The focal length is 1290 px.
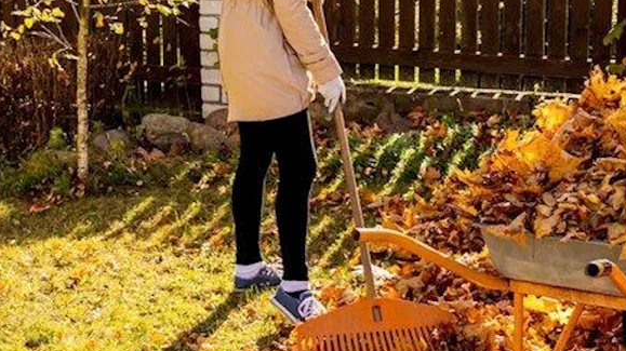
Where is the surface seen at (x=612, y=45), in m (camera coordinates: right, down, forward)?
(1.82, -0.79, 7.73)

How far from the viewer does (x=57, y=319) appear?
540cm

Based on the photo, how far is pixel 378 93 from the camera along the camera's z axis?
822cm

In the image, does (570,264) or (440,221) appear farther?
(440,221)

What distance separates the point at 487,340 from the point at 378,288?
2.63ft

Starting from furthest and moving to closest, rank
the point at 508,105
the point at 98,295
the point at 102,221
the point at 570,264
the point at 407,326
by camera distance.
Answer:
the point at 508,105 → the point at 102,221 → the point at 98,295 → the point at 407,326 → the point at 570,264

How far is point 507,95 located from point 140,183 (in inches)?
91.4

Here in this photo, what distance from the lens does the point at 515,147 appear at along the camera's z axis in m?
4.32

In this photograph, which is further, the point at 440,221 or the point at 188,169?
the point at 188,169

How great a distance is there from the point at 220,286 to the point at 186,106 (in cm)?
343

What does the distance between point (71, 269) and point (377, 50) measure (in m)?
3.09

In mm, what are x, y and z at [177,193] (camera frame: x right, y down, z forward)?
(-731, 98, 7098)

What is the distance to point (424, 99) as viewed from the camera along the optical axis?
26.6 ft

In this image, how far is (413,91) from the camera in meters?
8.18

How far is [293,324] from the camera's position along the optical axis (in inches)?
201

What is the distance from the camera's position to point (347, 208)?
6.64 meters

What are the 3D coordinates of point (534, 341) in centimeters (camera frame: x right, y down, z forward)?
(81, 61, 472)

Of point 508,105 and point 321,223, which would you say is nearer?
point 321,223

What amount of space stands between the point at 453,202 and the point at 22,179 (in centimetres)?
273

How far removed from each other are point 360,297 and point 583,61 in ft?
10.3

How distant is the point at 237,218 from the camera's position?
17.4ft

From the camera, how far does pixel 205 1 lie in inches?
328

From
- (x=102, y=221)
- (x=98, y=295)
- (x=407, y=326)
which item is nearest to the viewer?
(x=407, y=326)
